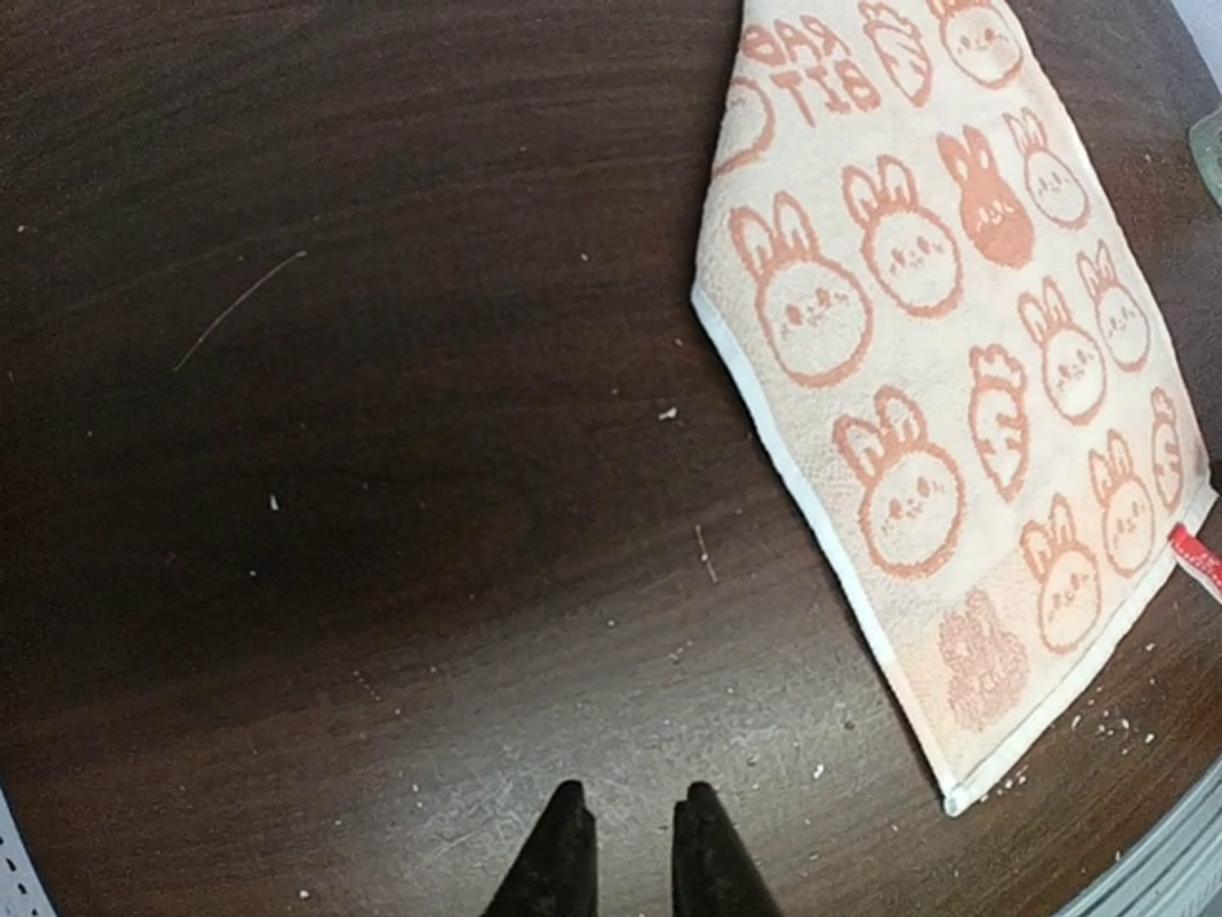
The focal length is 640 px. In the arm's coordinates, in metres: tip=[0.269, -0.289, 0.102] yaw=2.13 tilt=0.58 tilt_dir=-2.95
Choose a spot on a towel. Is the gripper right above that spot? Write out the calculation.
Towel: pixel (927, 306)
Going straight down, the gripper lands at: (561, 689)
Offset right in the picture ~ 0.134 m
Offset up in the picture ~ 0.132 m
Picture right, in the arm's axes = (cos(yaw), sin(yaw)) = (cos(2.13), sin(2.13)) = (-0.531, 0.848)
Picture up, in the arm's axes = (-sin(yaw), cos(yaw)) = (-0.848, -0.531)
Move = offset right * picture right + offset up * picture up = 0.134 * (-0.531, 0.848) + 0.132 * (-0.848, -0.531) = (-0.183, 0.044) m
Goal = tip + move = (0.269, -0.289) + (-0.183, 0.044) = (0.086, -0.245) m
Length of the move = sqrt((-0.183)**2 + 0.044**2) = 0.188 m
Lined up (within 0.02 m)? 0.188 >= 0.02, so no
